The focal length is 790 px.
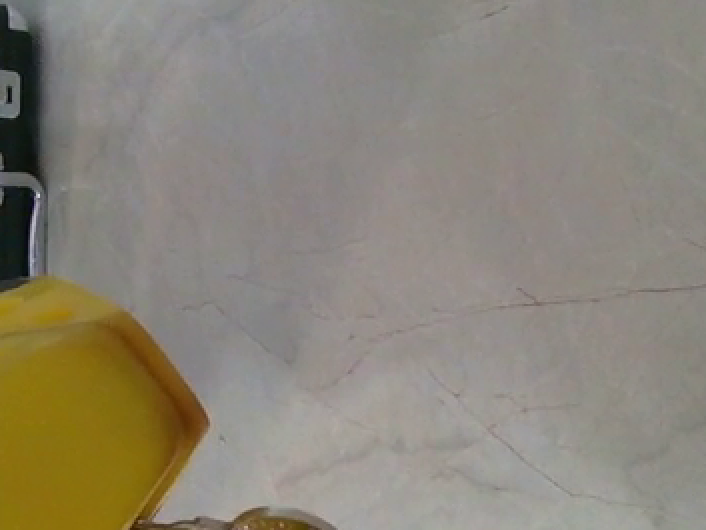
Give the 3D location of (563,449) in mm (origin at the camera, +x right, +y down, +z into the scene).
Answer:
(55, 48, 206)

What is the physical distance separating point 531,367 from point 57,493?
164 mm

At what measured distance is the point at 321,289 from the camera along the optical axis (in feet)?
0.93

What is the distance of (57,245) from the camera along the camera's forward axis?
0.48m

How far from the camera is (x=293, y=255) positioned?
295 mm

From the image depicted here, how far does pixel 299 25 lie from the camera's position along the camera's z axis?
291mm

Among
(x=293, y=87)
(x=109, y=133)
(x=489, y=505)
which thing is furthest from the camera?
(x=109, y=133)

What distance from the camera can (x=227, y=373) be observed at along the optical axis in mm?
332

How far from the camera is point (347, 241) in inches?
10.71

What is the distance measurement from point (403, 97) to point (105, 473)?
198 millimetres

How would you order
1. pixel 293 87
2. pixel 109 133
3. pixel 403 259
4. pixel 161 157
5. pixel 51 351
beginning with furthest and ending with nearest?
pixel 109 133, pixel 161 157, pixel 293 87, pixel 403 259, pixel 51 351

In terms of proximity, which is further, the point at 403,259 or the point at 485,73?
the point at 403,259

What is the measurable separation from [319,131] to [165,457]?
22.0 centimetres

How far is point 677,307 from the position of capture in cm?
18.5

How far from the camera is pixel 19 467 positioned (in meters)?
0.07

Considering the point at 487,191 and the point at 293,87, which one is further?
the point at 293,87

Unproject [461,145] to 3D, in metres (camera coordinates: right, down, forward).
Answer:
(0.031, -0.034, 0.234)

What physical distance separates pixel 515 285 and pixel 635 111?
0.05m

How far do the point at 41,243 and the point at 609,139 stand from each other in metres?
0.39

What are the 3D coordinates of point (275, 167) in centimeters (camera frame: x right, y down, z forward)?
(-3.0, -3.7, 30.4)

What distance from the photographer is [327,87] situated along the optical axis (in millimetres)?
279

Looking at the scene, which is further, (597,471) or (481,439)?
(481,439)

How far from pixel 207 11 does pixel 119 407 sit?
0.972 ft
